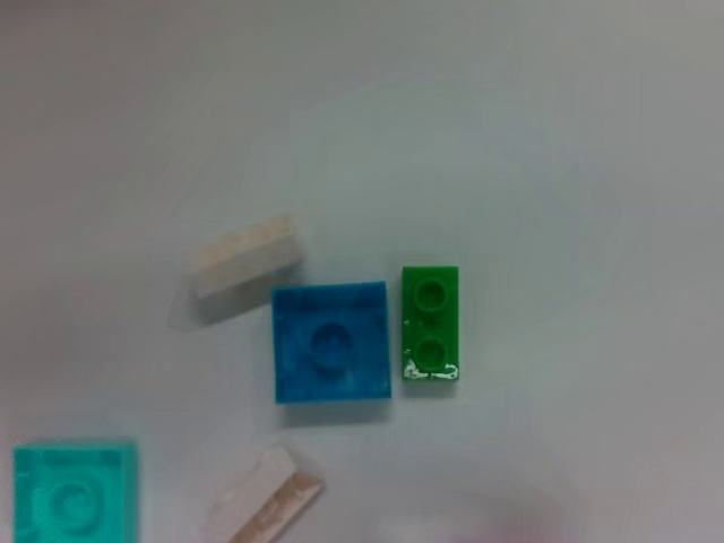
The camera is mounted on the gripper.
- the teal block at <75, 492> depth from viewpoint (centimeters): 19.1
- the green block at <430, 322> len (centimeters): 3.1
- the whitish block at <243, 258> long side (centimeters): 3.0
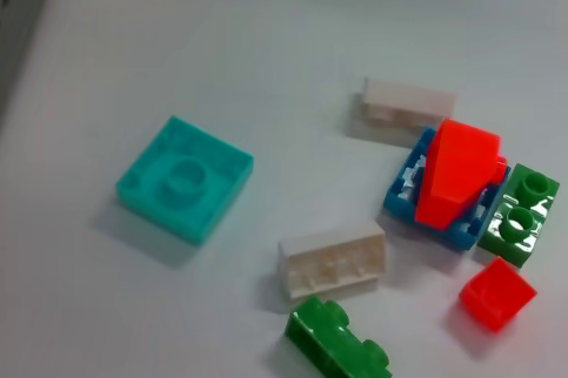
- the blue brick depth from viewpoint (centimeters): 22.5
